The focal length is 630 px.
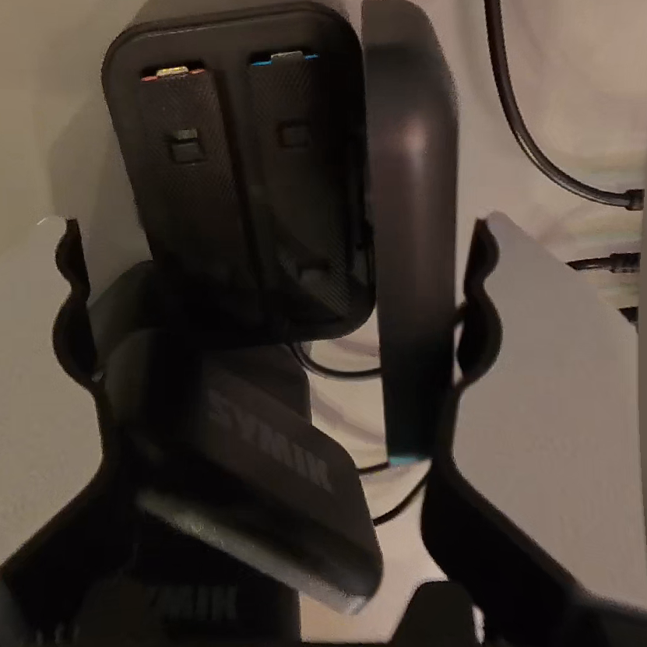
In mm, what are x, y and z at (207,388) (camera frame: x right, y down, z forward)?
(-28, 14, 147)

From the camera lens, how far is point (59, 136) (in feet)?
0.534

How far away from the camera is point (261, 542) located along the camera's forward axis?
131mm

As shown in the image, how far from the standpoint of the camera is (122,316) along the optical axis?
16.8 cm

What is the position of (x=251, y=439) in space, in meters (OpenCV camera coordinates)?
(-0.018, 0.026, 0.147)

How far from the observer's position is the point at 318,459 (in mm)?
164

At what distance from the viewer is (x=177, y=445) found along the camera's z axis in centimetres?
12.6

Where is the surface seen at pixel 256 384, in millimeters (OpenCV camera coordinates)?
(-20, 16, 179)

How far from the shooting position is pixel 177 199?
11.8 cm

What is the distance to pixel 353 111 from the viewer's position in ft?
0.364

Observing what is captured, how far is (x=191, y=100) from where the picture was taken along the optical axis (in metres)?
0.107

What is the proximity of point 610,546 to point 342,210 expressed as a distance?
0.074 meters

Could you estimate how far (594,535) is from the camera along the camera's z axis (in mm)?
71
